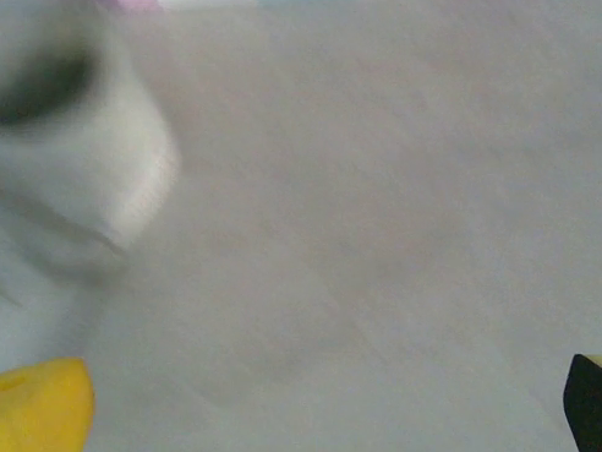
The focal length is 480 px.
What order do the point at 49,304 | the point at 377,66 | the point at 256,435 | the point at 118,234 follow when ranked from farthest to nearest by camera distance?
the point at 377,66
the point at 118,234
the point at 49,304
the point at 256,435

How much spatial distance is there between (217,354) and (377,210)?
134 mm

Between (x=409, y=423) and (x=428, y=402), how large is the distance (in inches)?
0.61

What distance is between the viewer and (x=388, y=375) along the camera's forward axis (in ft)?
0.873

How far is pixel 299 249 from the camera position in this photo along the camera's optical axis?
305 mm

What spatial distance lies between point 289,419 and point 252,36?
30.2 cm

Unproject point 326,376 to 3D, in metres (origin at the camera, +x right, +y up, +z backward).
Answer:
(0.014, -0.082, -0.267)

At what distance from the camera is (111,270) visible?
11.85 inches

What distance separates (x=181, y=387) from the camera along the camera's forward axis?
0.874 feet

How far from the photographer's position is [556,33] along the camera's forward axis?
15.66 inches

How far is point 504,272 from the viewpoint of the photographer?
0.293 metres

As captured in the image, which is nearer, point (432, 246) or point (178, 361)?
point (178, 361)

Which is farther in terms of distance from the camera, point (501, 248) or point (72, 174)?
point (501, 248)

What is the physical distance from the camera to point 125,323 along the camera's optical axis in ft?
0.933

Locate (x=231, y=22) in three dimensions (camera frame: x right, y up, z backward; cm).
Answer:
(-6.0, 17.7, -41.2)

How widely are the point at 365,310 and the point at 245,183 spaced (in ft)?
0.389

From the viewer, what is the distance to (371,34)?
0.401 m

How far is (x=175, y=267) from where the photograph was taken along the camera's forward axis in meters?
0.301

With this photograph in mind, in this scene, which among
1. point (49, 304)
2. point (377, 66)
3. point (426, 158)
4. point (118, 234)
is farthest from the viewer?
point (377, 66)

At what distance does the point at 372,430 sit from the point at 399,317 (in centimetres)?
6.3

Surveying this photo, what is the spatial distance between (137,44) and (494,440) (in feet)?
1.262

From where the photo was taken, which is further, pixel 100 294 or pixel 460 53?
pixel 460 53

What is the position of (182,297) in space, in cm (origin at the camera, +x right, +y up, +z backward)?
(-7.0, -4.2, -29.2)
